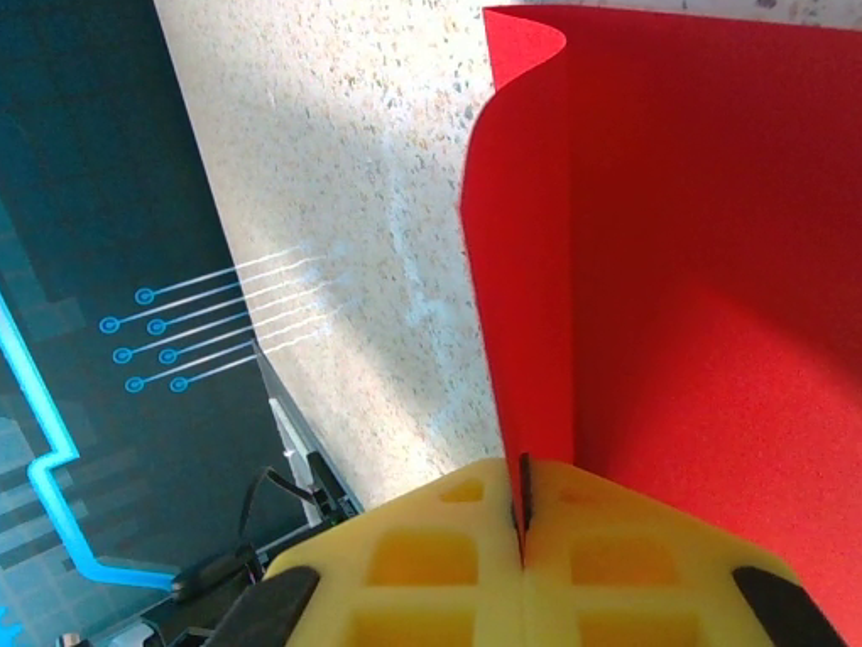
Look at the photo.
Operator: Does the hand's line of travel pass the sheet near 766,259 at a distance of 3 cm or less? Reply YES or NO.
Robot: NO
